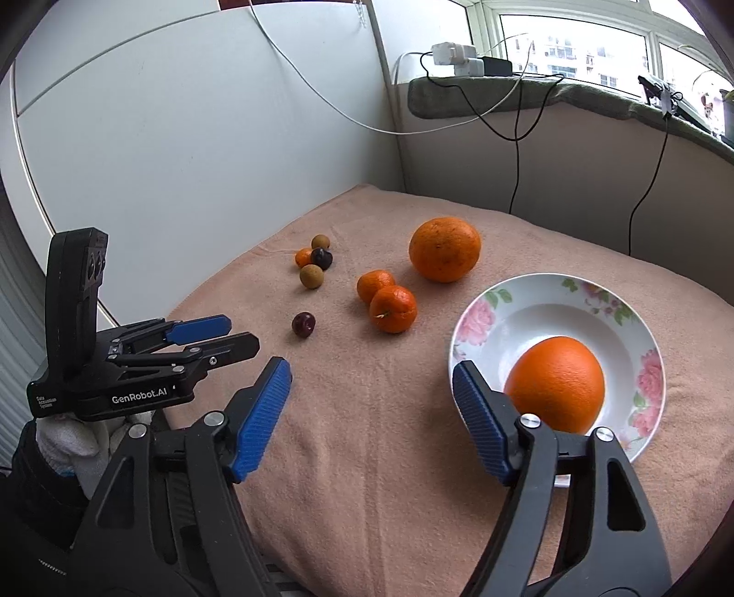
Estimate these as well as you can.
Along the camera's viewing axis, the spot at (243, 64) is 10.6 in out.
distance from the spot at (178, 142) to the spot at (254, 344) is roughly 11.2 in
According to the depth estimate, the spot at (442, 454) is 6.2 in from the camera.
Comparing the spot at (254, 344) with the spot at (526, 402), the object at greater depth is the spot at (254, 344).
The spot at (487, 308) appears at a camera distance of 8.3 in.
